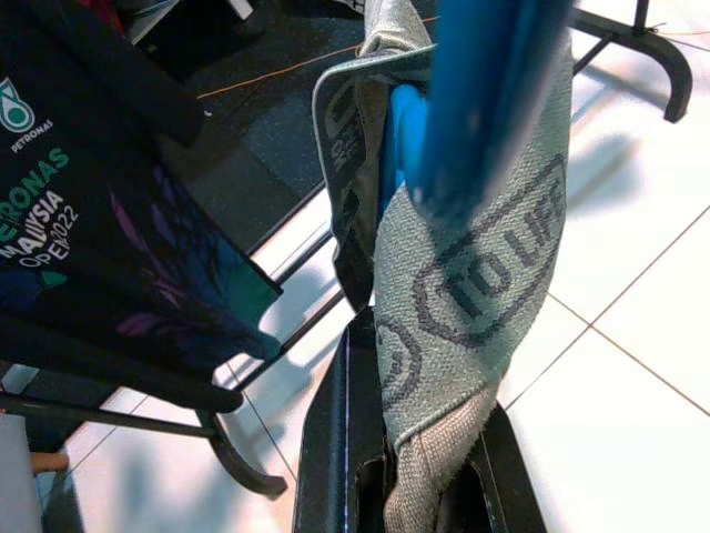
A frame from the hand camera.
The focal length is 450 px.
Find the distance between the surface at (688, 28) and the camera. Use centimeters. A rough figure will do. It's about 91 cm away.
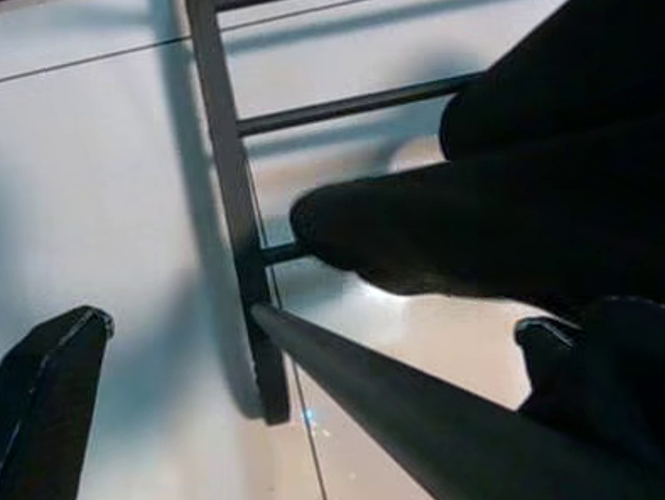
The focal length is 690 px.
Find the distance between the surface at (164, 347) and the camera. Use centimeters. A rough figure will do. It's about 66 cm away.
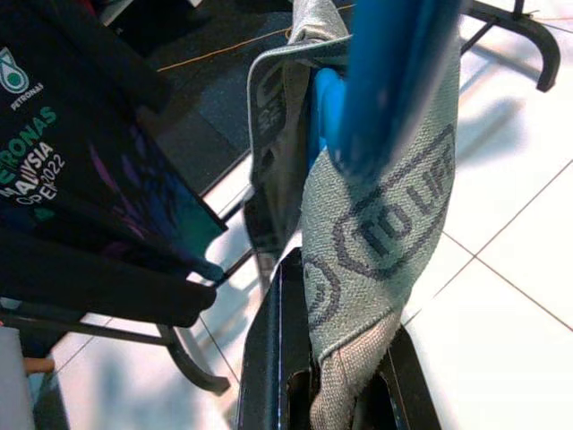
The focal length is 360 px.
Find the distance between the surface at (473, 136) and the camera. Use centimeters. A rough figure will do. It's about 84 cm away.
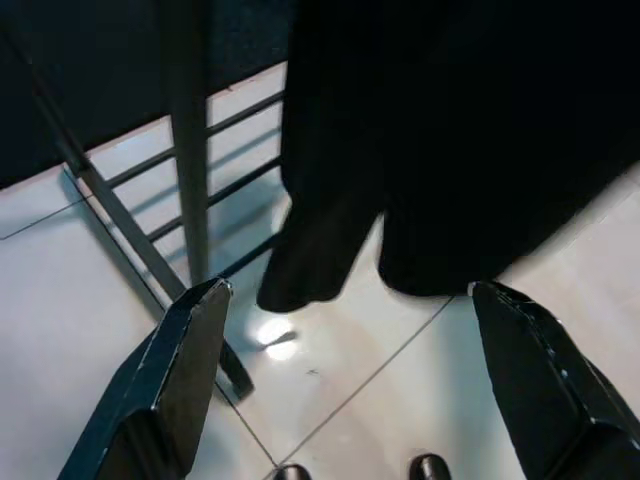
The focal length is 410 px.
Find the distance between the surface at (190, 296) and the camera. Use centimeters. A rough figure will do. It's about 9 cm away.
